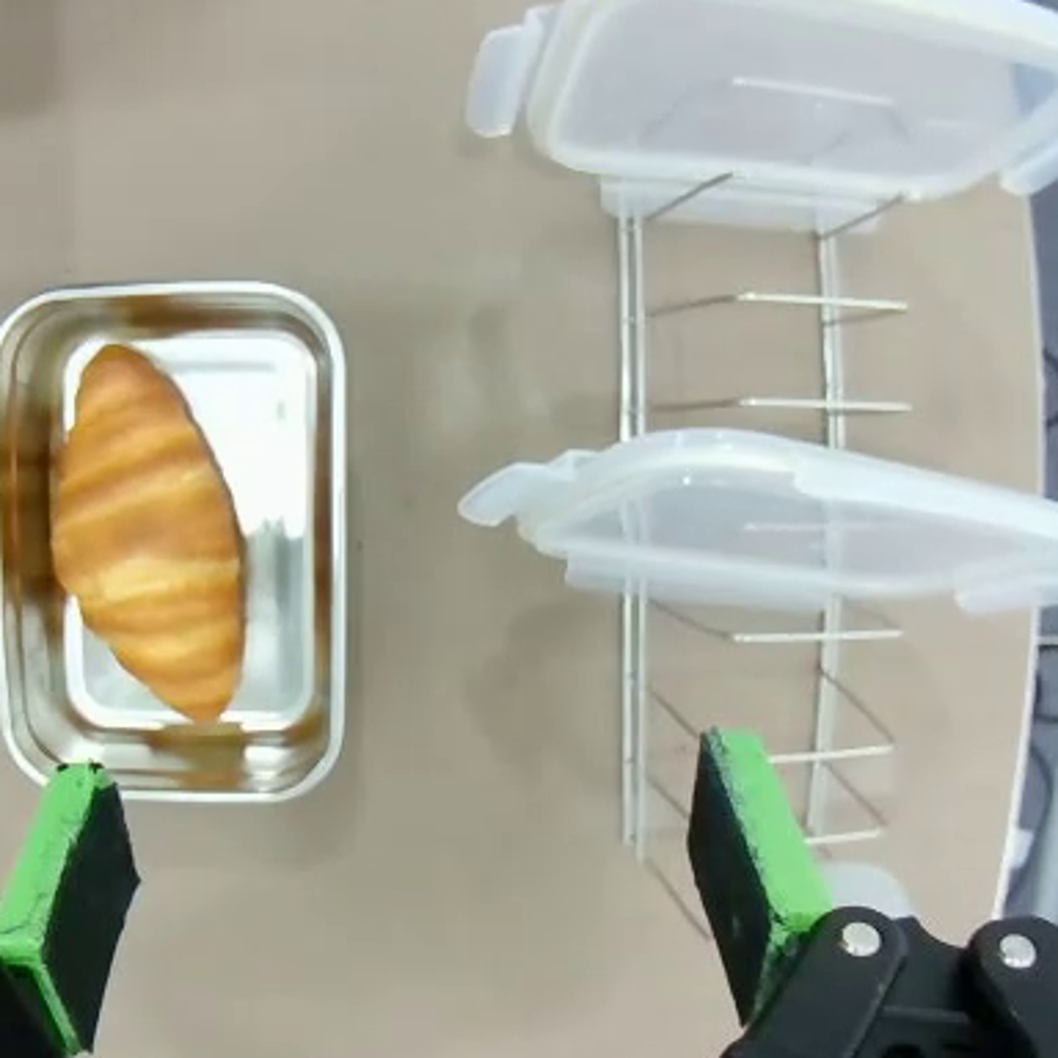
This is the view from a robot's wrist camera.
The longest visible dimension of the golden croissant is 12.4 cm.
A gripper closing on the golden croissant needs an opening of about 6.9 cm.
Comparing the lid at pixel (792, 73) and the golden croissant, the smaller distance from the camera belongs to the lid.
